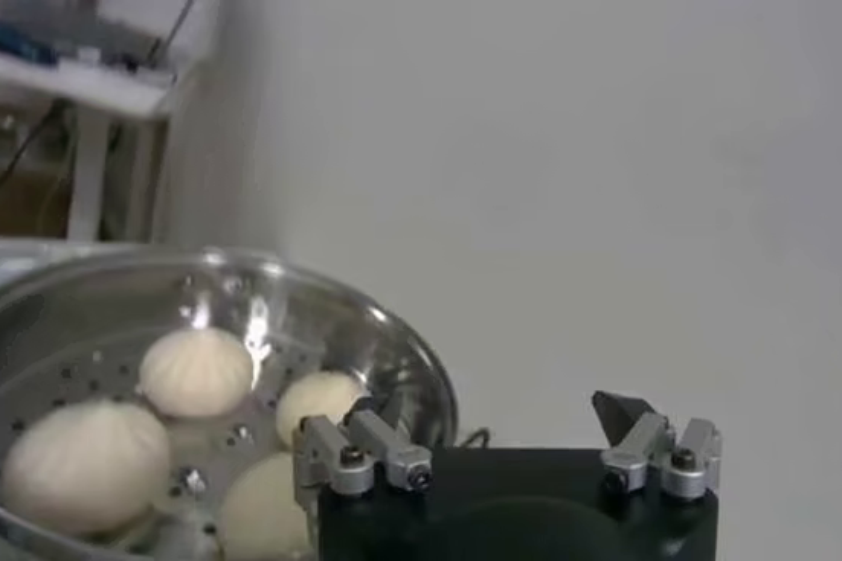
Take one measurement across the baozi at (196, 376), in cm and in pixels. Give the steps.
Actual size: about 6.3 cm
Edge pixels: (196, 330), (196, 418)
Apparent size = 418 - 330 = 88 px
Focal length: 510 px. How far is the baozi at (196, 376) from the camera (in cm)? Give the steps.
Distance = focal length * actual size / apparent size = 510 * 6.3 / 88 = 36.5 cm
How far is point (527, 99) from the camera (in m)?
0.548
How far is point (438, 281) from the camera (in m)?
0.663
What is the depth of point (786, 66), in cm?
37.7
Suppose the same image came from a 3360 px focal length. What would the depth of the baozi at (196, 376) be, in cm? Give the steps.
Distance = focal length * actual size / apparent size = 3360 * 6.3 / 88 = 240.5 cm
